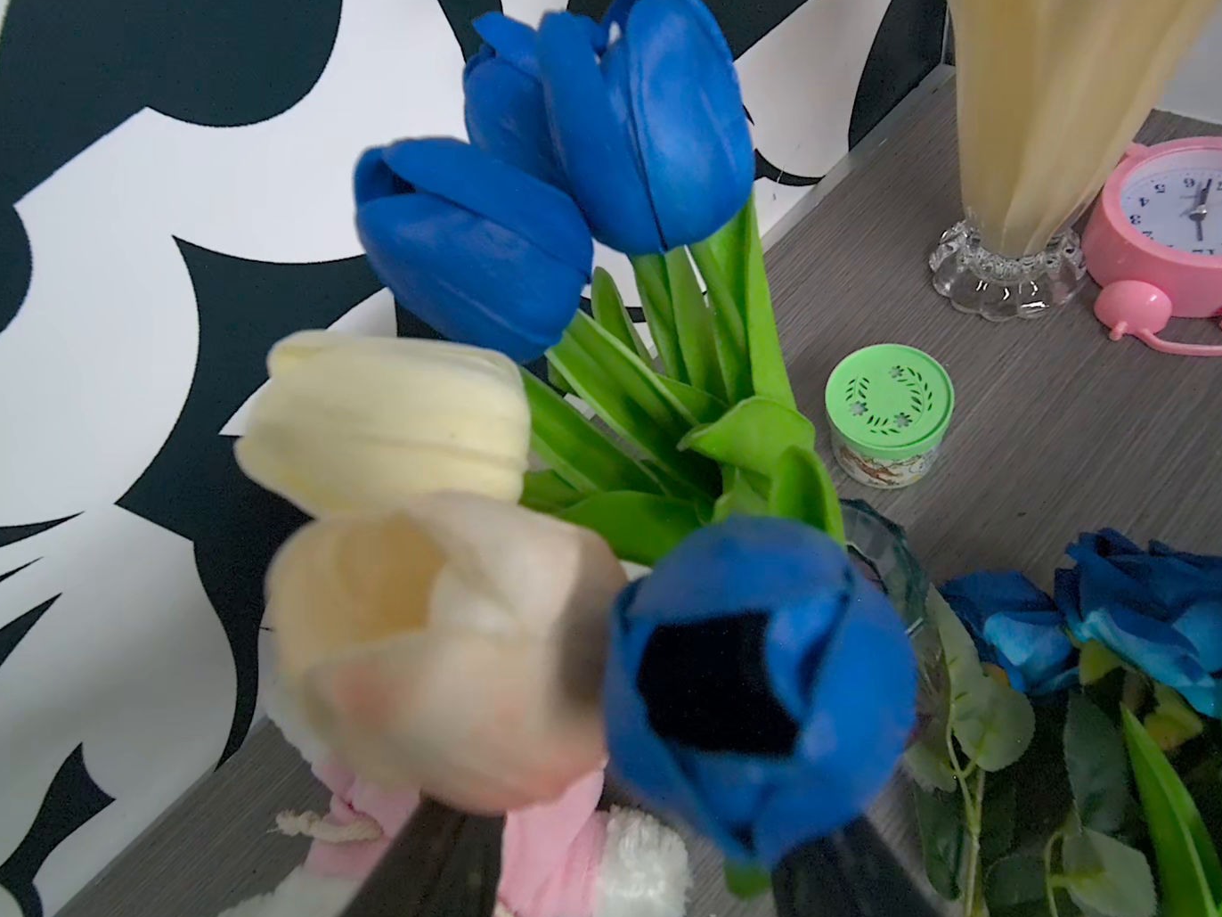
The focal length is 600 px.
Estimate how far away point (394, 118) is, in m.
0.299
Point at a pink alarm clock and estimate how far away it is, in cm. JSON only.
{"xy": [1210, 215], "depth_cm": 36.4}
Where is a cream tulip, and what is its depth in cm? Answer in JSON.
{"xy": [433, 393], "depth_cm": 9.3}
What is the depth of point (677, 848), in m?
0.280
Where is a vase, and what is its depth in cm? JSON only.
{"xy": [1080, 7], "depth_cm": 23.8}
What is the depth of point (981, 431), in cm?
36.7
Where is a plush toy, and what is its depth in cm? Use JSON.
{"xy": [593, 869], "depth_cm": 27.0}
